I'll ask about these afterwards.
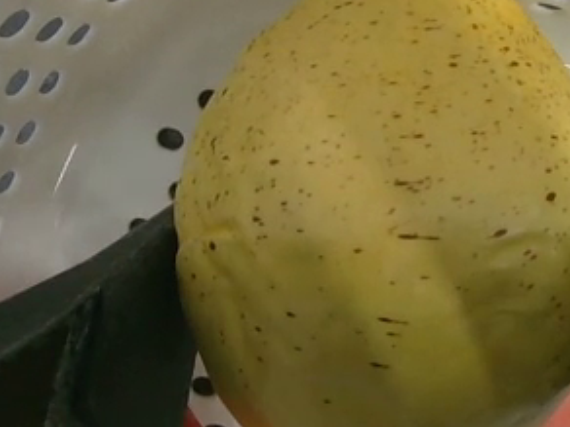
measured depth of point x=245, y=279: 10.7 cm
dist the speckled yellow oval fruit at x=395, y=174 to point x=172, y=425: 5.9 cm
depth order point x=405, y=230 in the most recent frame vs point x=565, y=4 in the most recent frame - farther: point x=565, y=4 in the most recent frame
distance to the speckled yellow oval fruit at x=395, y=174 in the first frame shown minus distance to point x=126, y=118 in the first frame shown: -7.2 cm
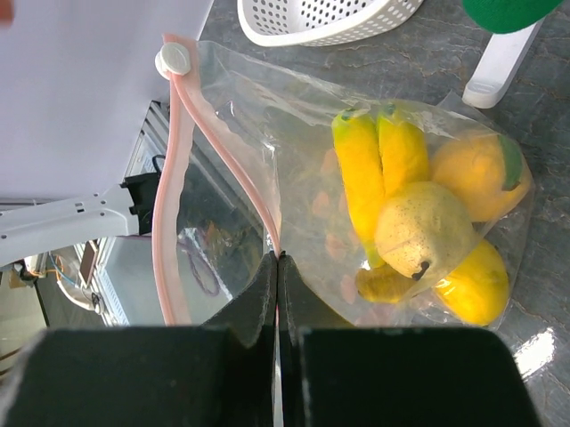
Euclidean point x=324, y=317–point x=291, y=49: 48.9 cm
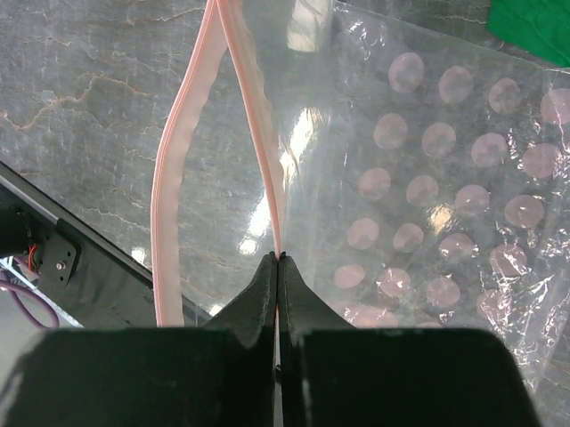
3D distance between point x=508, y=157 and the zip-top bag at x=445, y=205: 5.8 cm
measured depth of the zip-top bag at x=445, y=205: 28.8 cm
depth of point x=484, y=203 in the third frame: 27.8 cm
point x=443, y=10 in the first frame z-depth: 10.9 cm
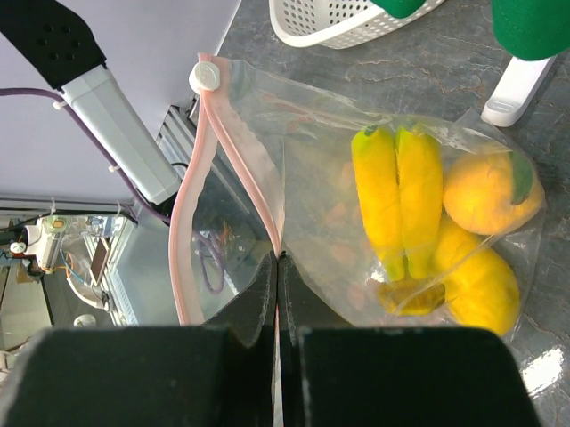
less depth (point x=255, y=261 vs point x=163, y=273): point x=255, y=261
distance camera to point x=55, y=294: 365.6 cm
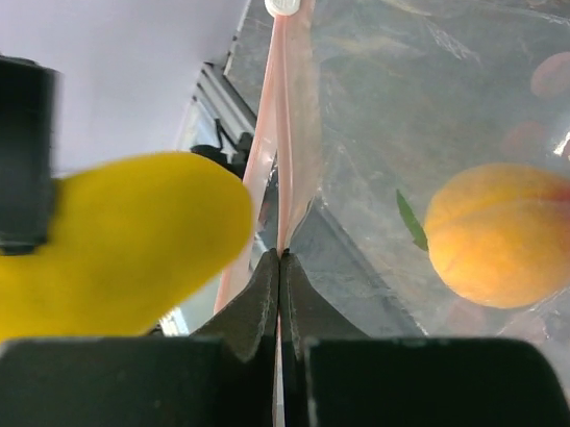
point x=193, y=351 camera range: 3.4 cm
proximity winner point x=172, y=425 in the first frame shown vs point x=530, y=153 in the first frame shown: point x=530, y=153 in the first frame shown
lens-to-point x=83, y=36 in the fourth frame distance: 33.7 cm
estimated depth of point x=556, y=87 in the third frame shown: 24.9 cm
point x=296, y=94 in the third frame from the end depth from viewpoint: 31.1 cm
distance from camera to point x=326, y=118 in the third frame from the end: 30.6 cm
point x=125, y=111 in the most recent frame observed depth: 77.5 cm
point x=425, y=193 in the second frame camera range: 24.5 cm
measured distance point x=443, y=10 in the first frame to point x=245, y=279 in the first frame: 4.8 cm
